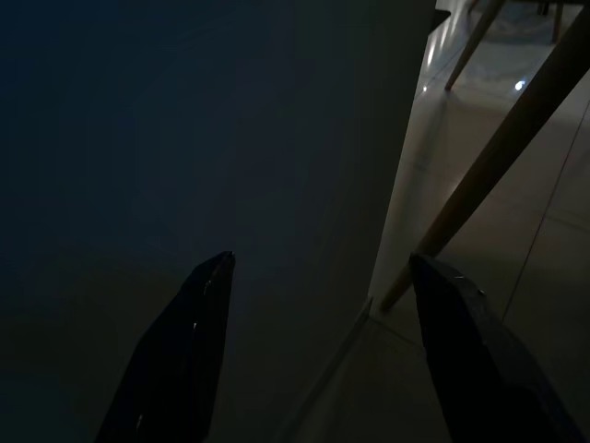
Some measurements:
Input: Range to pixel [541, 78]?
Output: 442 mm
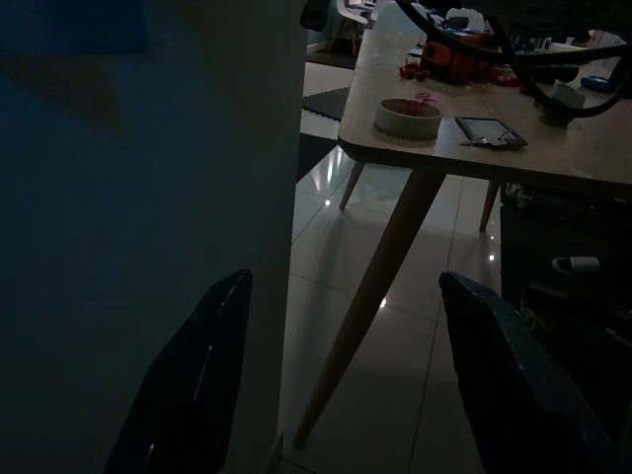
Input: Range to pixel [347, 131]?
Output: 486 mm
